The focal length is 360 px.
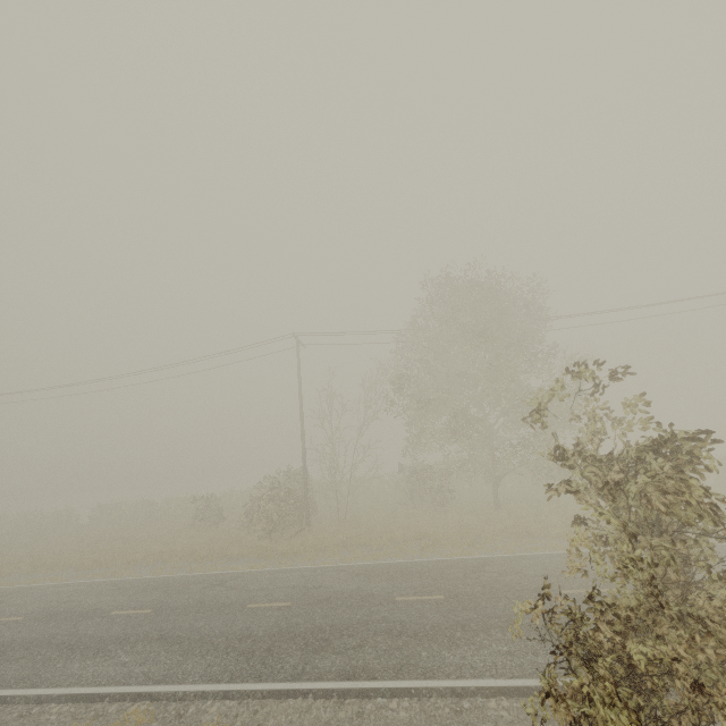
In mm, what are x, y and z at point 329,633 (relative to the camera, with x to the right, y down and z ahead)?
(-921, 7447, 9992)

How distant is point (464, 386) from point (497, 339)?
4897 mm

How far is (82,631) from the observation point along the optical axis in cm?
1161

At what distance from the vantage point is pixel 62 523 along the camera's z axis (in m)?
30.7

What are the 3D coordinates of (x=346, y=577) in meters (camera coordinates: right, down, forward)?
(-0.62, 8.09, 13.66)

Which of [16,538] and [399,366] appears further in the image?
[16,538]

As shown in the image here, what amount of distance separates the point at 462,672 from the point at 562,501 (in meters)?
17.4

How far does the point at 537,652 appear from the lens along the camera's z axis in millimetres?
8352

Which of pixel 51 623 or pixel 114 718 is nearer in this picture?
pixel 114 718

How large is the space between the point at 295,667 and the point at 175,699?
2728mm

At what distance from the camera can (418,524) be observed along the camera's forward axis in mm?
19922

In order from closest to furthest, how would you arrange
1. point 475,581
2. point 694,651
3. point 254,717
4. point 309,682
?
point 694,651 < point 254,717 < point 309,682 < point 475,581

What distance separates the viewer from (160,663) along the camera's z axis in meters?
9.53

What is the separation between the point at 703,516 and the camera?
4676 mm

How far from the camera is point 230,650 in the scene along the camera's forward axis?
9727 mm

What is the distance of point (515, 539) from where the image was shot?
1664 centimetres

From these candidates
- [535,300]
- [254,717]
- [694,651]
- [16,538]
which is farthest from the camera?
[16,538]

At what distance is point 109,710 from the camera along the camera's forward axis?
8234mm

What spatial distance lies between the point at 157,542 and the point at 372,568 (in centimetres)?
1530

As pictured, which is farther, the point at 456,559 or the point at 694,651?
the point at 456,559

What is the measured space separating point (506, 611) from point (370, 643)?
12.7ft
